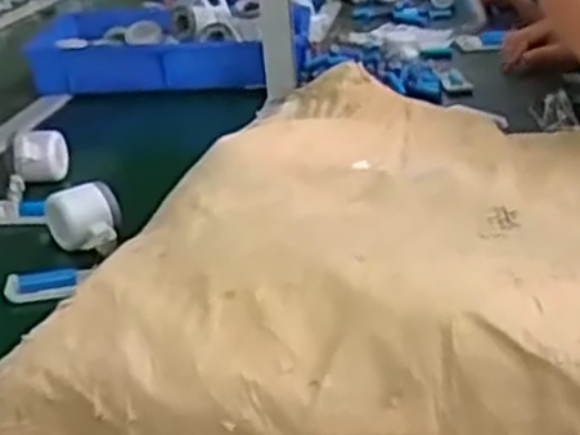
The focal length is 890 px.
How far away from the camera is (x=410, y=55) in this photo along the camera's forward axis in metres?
1.375

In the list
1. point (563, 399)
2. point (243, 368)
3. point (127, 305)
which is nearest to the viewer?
point (563, 399)

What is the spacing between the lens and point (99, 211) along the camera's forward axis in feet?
2.870

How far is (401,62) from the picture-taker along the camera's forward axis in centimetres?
134.6

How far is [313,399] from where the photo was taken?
1.514 feet

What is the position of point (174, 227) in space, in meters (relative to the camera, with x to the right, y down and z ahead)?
(-0.076, 0.007, 0.613)

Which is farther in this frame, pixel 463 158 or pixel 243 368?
pixel 463 158

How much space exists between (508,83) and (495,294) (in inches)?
34.77

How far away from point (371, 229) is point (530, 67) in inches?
33.98

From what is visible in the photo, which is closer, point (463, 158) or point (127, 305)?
point (127, 305)

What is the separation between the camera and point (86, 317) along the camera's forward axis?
525mm

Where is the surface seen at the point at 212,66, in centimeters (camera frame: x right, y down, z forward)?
(-11.2, -22.5, 137.0)

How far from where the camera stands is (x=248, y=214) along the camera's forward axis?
63.0 cm

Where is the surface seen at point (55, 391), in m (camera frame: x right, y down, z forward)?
(-0.125, 0.095, 0.497)

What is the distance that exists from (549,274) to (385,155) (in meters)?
0.427

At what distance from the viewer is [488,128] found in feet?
3.467

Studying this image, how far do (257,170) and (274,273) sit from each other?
0.279 meters

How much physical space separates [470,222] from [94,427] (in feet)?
1.023

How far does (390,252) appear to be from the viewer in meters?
0.528

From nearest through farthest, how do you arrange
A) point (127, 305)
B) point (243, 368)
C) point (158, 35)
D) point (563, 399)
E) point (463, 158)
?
point (563, 399) < point (243, 368) < point (127, 305) < point (463, 158) < point (158, 35)

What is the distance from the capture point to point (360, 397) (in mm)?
459

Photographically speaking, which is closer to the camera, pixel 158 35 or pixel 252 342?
pixel 252 342

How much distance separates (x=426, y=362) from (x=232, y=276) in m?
0.136
